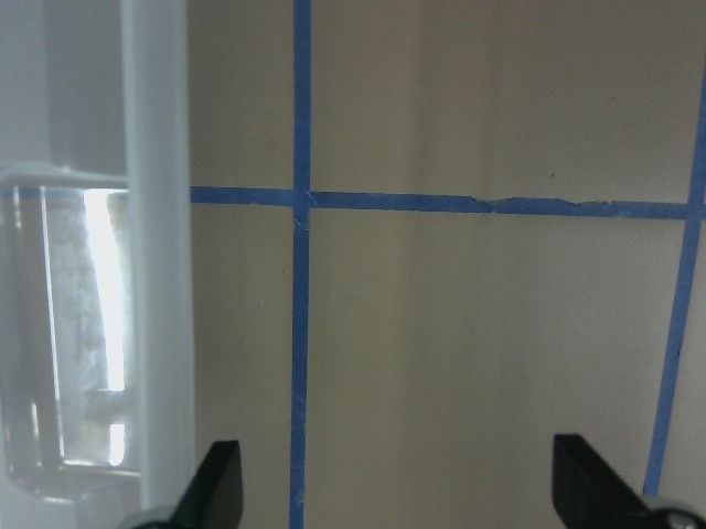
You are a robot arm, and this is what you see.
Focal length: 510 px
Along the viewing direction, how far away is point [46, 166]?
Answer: Close to 30.7 centimetres.
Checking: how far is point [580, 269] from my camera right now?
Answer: 31.7 centimetres.
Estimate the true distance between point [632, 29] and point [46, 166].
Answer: Somewhere around 35.1 centimetres.
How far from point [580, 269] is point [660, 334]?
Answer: Somewhere around 6.9 centimetres.
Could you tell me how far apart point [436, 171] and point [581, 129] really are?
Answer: I'd say 8.8 centimetres.
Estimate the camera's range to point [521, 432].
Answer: It's roughly 33.9 centimetres from the lens.
